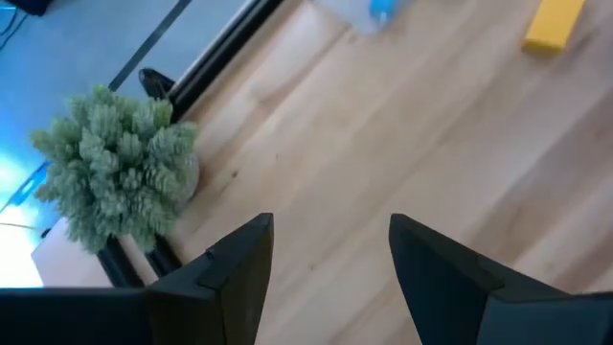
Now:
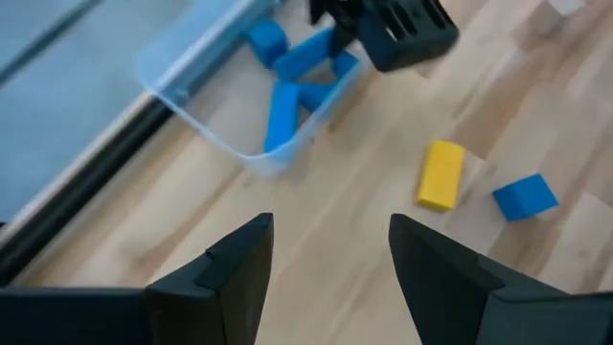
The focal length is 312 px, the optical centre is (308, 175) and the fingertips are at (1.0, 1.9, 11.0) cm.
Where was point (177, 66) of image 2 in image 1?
out of view
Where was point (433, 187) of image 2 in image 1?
[544, 25]
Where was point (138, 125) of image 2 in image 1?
out of view
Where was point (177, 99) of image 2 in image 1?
out of view
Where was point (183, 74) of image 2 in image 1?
out of view
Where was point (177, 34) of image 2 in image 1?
out of view
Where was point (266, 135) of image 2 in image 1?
out of view
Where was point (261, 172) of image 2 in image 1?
[365, 28]
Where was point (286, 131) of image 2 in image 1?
out of view
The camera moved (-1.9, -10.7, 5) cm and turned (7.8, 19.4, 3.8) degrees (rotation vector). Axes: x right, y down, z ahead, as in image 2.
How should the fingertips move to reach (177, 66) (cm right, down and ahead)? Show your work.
In image 1: out of view, so can't triangulate
Estimated depth ≈ 27.7 cm
Right of the camera = (x - centre x) × depth / focal length = (177 - 308) × 27.7 / 312 = -11.6 cm
Down from the camera = (y - centre y) × depth / focal length = (66 - 175) × 27.7 / 312 = -9.7 cm
From the fingertips = (right, down, depth) - fingertips = (-11.6, -9.7, 27.7) - (1.0, 1.9, 11.0) = (-12.6, -11.6, 16.7) cm
Between the fingers? no
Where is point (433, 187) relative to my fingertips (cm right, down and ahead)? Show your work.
In image 1: (544, 25)
Lens distortion: small
Without the rotation = (544, 25) rotated by (-7.8, -19.4, -3.8) degrees = (394, 84)
Disparity in y = 84 - 187 = -103 px
Pixels from centre = 84 - 175 = -91 px
Depth = (focal length × move down - pixels from centre × move ahead) / disparity = (312 × (-10.7) - (-91) × 5) / (-103) = (-3338.4 - (-455)) / (-103) = -2883.4 / (-103) = 28.0 cm
Right of the camera = (x - centre x) × depth / focal length = (433 - 308) × 28.0 / 312 = 11.2 cm
Down from the camera = (y - centre y) × depth / focal length = (187 - 175) × 28.0 / 312 = 1.1 cm
From the fingertips = (right, down, depth) - fingertips = (11.2, 1.1, 28.0) - (1.0, 1.9, 11.0) = (10.2, -0.8, 17.0) cm
Between the fingers? no
